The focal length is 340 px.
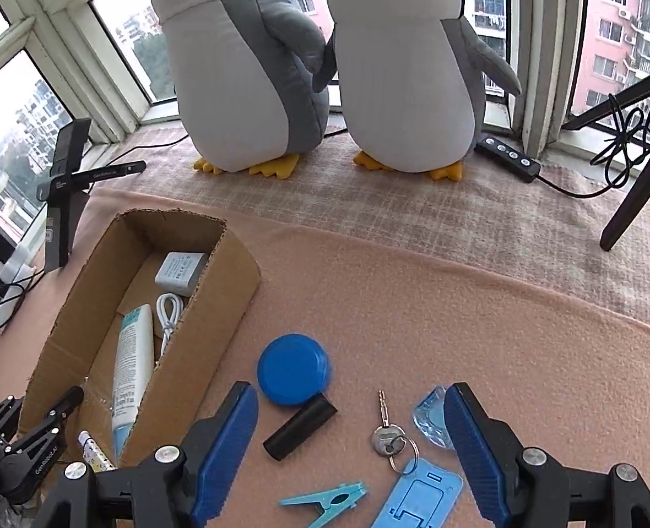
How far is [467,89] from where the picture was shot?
219 millimetres

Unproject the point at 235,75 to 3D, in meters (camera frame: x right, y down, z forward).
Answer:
(-0.085, -0.176, 0.274)

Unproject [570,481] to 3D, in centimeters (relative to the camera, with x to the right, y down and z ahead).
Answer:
(6.0, 5.3, 5.5)

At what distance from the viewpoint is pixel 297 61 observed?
284 millimetres

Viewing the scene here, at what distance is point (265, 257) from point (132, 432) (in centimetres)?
17.7

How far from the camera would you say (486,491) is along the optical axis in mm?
62

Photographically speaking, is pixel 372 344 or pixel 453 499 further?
pixel 372 344

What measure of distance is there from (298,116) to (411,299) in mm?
204

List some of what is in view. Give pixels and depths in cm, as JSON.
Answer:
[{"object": "pink cloth", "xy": [569, 385], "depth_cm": 16.7}, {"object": "grey charger", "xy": [180, 272], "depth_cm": 26.8}, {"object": "blue phone stand", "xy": [412, 520], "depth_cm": 14.9}, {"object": "black stand", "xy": [68, 192], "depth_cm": 38.8}, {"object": "key", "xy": [387, 434], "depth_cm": 18.5}, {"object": "black cylinder", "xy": [300, 427], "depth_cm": 19.1}]

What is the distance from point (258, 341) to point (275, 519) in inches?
5.14

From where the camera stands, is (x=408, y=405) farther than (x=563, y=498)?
Yes

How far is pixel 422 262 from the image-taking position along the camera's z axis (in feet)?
0.807

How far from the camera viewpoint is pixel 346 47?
0.750ft

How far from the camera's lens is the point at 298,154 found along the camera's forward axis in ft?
1.196

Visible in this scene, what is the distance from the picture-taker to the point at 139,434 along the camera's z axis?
0.166 meters

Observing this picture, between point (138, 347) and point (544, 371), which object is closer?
point (544, 371)

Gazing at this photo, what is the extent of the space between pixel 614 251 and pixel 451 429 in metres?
0.238

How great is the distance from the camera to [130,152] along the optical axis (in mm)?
539
